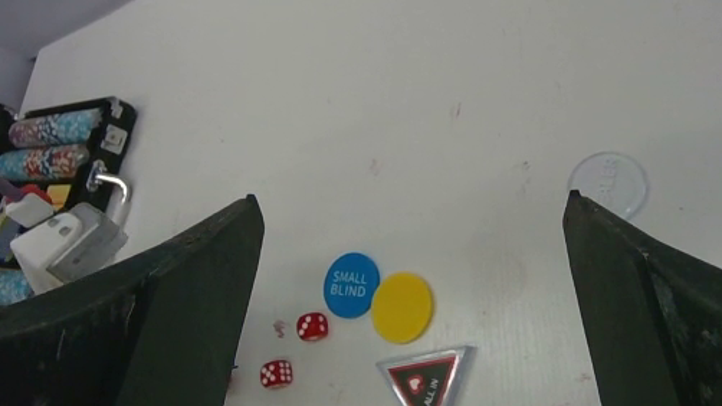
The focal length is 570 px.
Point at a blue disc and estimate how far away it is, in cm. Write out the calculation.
Location: (353, 277)
Opposite edges: (338, 315), (362, 255)
Size in pixels = sqrt((362 - 338)^2 + (315 - 255)^2) = 65 px
True size: about 4.8 cm
Distance = focal length * true size / size in pixels = 570 * 4.8 / 65 = 42.1 cm
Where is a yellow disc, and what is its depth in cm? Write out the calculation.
Location: (404, 304)
Opposite edges: (402, 272), (402, 343)
Size in pixels = 343 - 272 = 71 px
True size: about 4.9 cm
Distance = focal length * true size / size in pixels = 570 * 4.9 / 71 = 39.3 cm
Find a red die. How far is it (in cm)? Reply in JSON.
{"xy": [311, 326], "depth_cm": 43.6}
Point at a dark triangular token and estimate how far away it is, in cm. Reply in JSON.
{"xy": [426, 380], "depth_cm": 37.5}
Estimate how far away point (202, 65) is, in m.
0.65
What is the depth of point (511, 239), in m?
0.39
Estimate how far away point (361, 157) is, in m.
0.48
